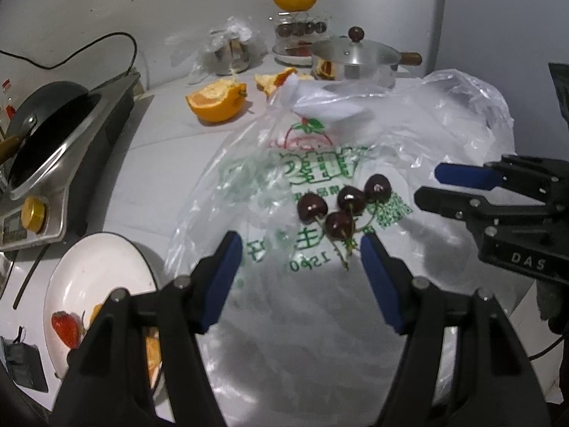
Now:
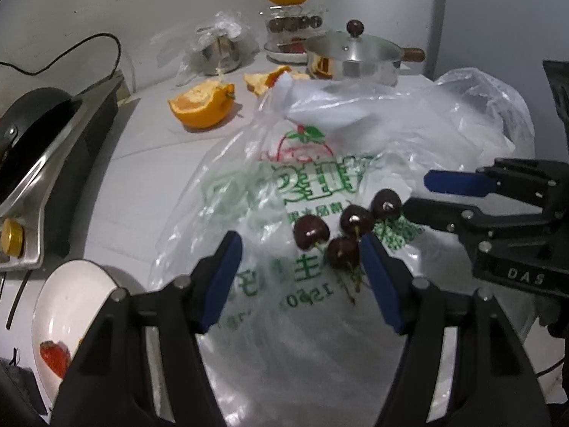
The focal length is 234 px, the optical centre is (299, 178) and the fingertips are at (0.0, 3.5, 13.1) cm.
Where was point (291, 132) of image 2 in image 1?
[296, 123]
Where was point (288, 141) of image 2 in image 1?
[294, 131]
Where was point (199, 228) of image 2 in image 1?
[217, 201]
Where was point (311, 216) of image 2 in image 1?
[312, 194]
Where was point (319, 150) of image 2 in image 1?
[320, 140]
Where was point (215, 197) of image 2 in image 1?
[231, 177]
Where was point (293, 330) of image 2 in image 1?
[295, 290]
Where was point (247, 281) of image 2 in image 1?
[255, 249]
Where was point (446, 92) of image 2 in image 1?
[431, 91]
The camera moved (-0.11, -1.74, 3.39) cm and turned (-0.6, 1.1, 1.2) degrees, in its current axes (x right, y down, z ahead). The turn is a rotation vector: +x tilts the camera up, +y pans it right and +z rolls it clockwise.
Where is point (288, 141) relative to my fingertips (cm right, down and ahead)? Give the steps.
Same point in image 1: (294, 131)
Lens distortion: small
With the camera's turn undone = (294, 131) rotated by (0.6, -1.1, -1.2) degrees = (288, 129)
Shift in y = 129 - 141 = -12 px
Pixels from centre = 129 - 178 = -49 px
Depth = (focal length * move down - pixels from centre * move ahead) / shift = (234 * (-1.74) - (-49) * 3.39) / (-12) = (-407.16 - (-166.11)) / (-12) = -241.05 / (-12) = 20.1 cm
Right of the camera = (x - centre x) * depth / focal length = (288 - 299) * 20.1 / 234 = -0.9 cm
Down from the camera = (y - centre y) * depth / focal length = (141 - 178) * 20.1 / 234 = -3.2 cm
From the fingertips = (right, down, depth) - fingertips = (-0.9, -3.2, 20.1) - (0.0, 3.5, 13.1) = (-0.9, -6.7, 7.0) cm
Is that point where the fingertips would close? no
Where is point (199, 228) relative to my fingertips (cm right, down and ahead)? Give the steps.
Same point in image 1: (217, 201)
Lens distortion: too large to triangulate
Estimated depth: about 16.3 cm
Right of the camera: about -7.6 cm
Down from the camera: about 3.8 cm
From the fingertips = (right, down, depth) - fingertips = (-7.6, 3.8, 16.3) - (0.0, 3.5, 13.1) = (-7.6, 0.3, 3.2) cm
Is that point where the fingertips would close? no
